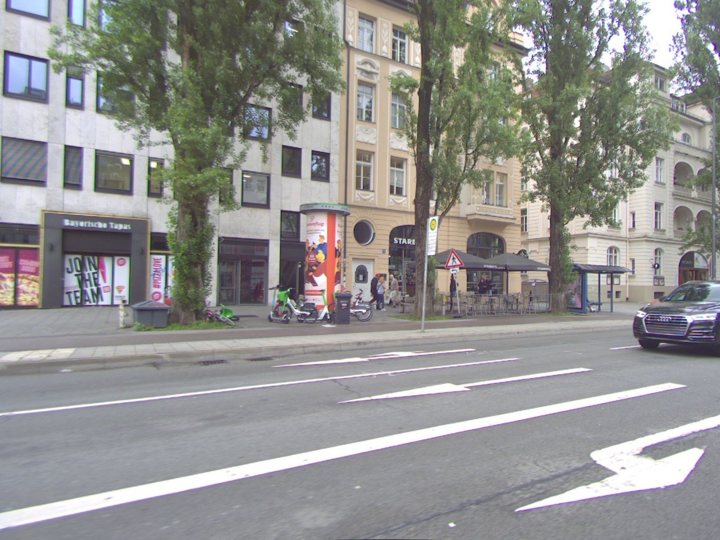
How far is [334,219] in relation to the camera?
16.9m

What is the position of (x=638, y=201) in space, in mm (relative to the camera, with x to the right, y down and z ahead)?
(24196, -5693, 36931)

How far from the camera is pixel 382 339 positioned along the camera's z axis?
11.2 metres

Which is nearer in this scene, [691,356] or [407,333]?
[691,356]

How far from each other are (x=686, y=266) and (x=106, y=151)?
48261 millimetres

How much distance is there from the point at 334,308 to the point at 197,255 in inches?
185

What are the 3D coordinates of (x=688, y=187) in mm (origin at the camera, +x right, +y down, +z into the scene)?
(31378, -7529, 40371)

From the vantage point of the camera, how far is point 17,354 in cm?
828

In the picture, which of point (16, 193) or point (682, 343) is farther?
point (16, 193)

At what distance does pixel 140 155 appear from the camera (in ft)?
68.3

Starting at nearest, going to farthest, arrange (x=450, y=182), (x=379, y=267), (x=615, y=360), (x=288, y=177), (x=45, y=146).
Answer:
1. (x=615, y=360)
2. (x=450, y=182)
3. (x=45, y=146)
4. (x=288, y=177)
5. (x=379, y=267)

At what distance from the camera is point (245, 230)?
22875 mm

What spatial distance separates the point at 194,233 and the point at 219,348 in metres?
6.01

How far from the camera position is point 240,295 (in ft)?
87.8

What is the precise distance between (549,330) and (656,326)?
392 cm

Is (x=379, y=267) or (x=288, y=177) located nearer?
(x=288, y=177)

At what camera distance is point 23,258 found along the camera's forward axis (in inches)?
746

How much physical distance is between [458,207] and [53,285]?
2215 cm

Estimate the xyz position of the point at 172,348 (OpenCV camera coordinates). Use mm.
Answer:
(-3789, 1527, 9272)

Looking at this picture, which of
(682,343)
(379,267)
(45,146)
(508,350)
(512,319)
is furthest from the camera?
(379,267)

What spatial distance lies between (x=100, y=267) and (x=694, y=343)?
2230 centimetres

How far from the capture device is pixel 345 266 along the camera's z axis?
25.4 metres

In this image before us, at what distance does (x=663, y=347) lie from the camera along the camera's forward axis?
386 inches
